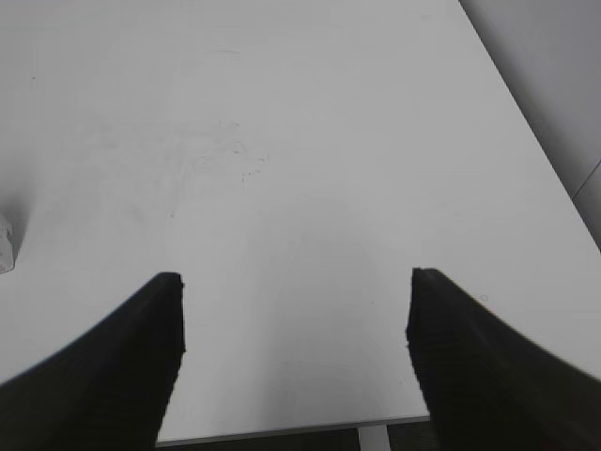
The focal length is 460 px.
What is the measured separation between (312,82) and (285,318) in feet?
1.00

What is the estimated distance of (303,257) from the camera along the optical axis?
406 mm

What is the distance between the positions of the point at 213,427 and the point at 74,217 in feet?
0.76

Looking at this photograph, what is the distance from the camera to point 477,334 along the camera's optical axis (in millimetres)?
87

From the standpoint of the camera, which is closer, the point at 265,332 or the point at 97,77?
the point at 265,332

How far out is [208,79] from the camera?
0.56 m

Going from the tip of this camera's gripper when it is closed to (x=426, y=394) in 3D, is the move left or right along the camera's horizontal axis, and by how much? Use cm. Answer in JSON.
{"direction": "right", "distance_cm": 3.0}

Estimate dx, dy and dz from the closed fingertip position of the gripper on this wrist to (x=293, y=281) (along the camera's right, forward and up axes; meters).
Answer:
(-0.007, 0.271, -0.037)

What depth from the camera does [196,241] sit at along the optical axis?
1.360 ft

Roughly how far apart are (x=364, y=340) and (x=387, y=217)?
0.408ft

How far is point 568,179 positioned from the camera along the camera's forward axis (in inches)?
20.22

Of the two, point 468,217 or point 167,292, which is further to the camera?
point 468,217

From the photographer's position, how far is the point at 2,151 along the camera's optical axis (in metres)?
0.47

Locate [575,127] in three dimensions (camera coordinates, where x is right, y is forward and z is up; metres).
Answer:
(0.293, 0.500, 0.087)

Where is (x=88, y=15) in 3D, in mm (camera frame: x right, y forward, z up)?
(-290, 631, 262)

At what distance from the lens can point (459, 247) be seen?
16.43 inches

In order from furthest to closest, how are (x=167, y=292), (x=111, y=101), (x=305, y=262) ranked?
(x=111, y=101)
(x=305, y=262)
(x=167, y=292)

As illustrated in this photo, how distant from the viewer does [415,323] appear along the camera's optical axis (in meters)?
0.12

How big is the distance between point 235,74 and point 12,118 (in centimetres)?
24.8

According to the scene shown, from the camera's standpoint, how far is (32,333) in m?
0.36

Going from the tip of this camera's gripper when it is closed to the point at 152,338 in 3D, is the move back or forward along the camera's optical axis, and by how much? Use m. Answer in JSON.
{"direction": "back", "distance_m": 0.024}

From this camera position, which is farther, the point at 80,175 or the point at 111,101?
the point at 111,101

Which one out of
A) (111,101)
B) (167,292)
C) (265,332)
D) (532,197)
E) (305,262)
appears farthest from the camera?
(111,101)

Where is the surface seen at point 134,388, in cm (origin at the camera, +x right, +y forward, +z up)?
(-3.2, 8.9, -3.4)

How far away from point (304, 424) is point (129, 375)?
270 mm

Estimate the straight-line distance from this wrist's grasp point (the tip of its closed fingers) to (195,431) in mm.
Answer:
248
